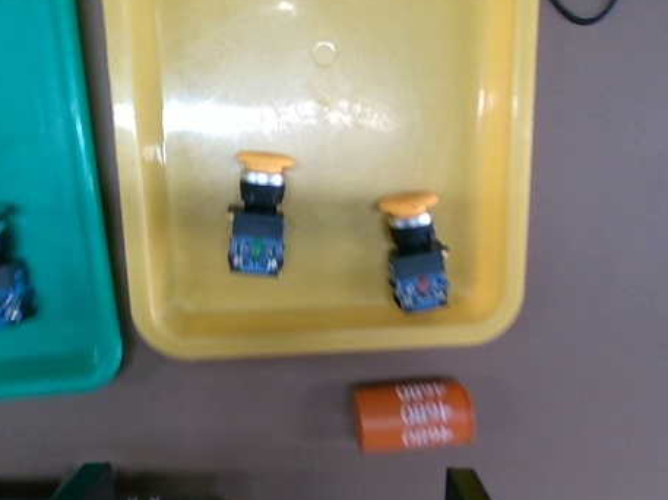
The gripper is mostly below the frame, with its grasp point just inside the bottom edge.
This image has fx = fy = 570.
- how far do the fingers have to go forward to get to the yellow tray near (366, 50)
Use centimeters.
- Approximately 23.2 centimeters.
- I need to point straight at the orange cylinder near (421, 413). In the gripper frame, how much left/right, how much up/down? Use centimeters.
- It's 8.2 centimeters to the right and 6.2 centimeters down in the gripper's frame.
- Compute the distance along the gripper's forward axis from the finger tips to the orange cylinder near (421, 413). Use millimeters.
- It's 224 millimeters.
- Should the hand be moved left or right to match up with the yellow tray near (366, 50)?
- Right for the yellow tray near (366, 50).
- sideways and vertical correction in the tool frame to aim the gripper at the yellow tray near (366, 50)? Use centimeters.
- To line the gripper up with the yellow tray near (366, 50) in its own frame, it should move 4.2 centimeters to the right and 18.3 centimeters up.
